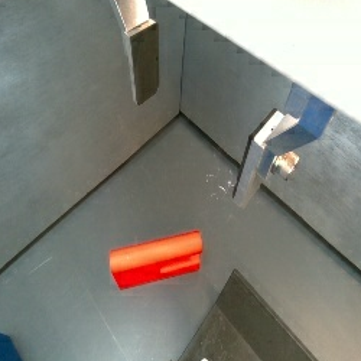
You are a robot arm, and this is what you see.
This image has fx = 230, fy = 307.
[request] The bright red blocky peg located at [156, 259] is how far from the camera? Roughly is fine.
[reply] The bright red blocky peg located at [156, 259] lies at roughly 242 mm from the camera.
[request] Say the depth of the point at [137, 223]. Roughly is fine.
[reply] The point at [137, 223] sits 316 mm from the camera.
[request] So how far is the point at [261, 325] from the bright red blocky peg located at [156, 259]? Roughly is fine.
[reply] The distance from the point at [261, 325] to the bright red blocky peg located at [156, 259] is 122 mm.
